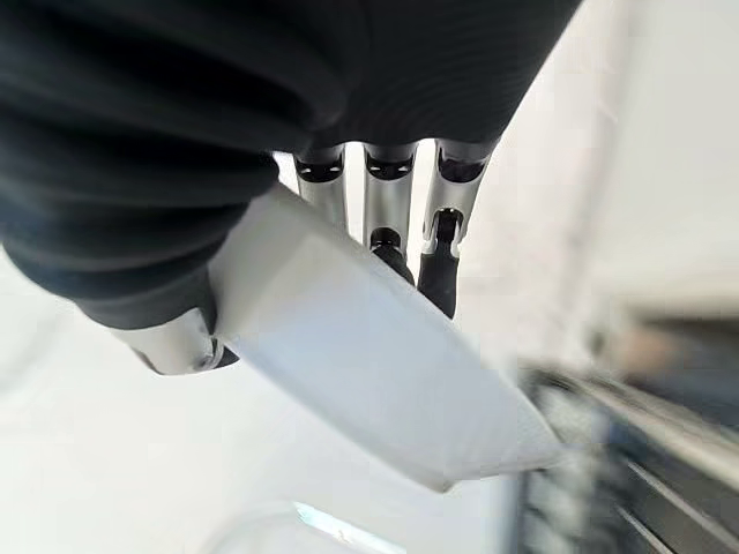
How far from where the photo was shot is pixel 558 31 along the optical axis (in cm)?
6.3

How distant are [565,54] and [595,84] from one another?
2.06 inches

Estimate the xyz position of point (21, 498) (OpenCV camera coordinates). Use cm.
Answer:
(-44.7, 27.3, 48.8)

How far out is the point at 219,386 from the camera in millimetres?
514

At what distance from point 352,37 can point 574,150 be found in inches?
18.89

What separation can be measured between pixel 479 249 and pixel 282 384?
0.411m

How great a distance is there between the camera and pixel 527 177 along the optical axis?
44.5cm

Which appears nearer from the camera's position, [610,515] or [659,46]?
[610,515]

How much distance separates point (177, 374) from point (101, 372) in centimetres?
51.3

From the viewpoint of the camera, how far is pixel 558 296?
431 mm

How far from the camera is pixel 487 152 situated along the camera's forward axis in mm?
115

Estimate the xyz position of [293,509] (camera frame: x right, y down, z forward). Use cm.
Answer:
(-7.9, 29.1, 49.8)

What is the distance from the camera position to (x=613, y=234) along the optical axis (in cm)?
41.5

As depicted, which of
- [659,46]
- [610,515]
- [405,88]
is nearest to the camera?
[405,88]

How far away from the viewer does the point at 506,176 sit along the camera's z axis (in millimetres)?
452

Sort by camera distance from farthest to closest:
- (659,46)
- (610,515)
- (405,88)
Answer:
(659,46) > (610,515) > (405,88)

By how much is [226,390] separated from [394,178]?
0.458 meters

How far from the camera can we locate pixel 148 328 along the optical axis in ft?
0.268

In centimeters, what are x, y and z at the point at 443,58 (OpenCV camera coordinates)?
(1.5, -3.8, 5.8)

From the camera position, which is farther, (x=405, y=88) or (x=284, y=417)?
(x=284, y=417)

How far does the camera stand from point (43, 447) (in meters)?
0.500

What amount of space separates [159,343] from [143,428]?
0.509 meters

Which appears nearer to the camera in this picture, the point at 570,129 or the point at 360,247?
the point at 360,247
